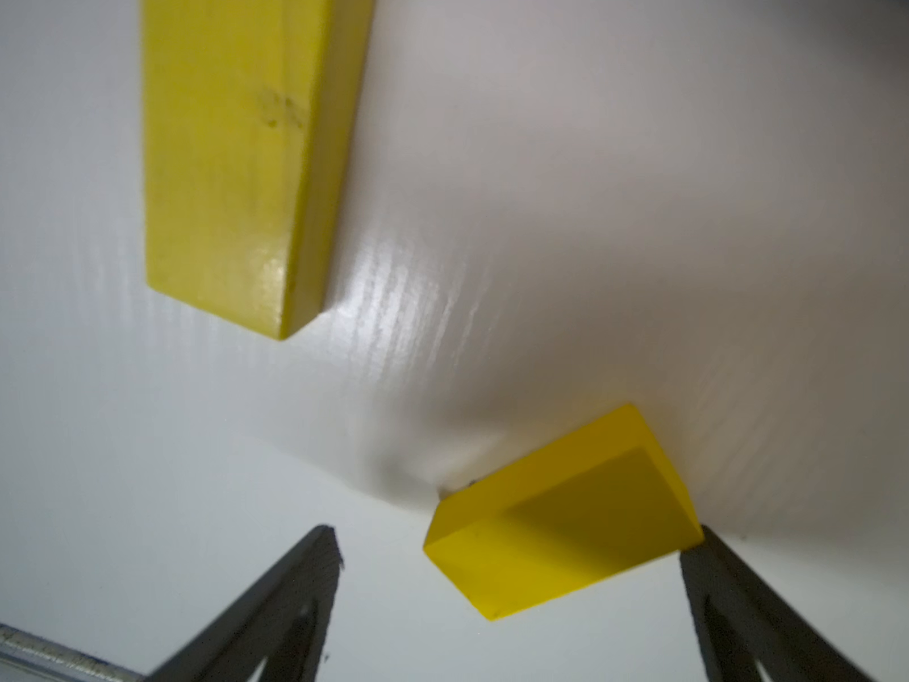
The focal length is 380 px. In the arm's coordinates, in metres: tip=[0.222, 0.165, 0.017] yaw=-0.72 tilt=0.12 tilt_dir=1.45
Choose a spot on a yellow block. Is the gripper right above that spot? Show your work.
Yellow block: pixel (584, 510)
Spot straight below the gripper: (502, 556)
Offset right in the picture ≈ 0.018 m
Offset up in the picture ≈ 0.019 m
Picture right, in the arm's axes = (cos(yaw), sin(yaw)) = (cos(-0.72), sin(-0.72)) = (0.752, -0.659)
Picture up, in the arm's axes = (-sin(yaw), cos(yaw)) = (0.659, 0.752)
Move = offset right × picture right + offset up × picture up = 0.018 × (0.752, -0.659) + 0.019 × (0.659, 0.752) = (0.026, 0.002) m
New position = tip + move = (0.222, 0.165) + (0.026, 0.002) = (0.248, 0.167) m
Length of the move = √(0.026² + 0.002²) = 0.026 m
Lined up (within 0.02 m)? 0.026 ≥ 0.02, so no
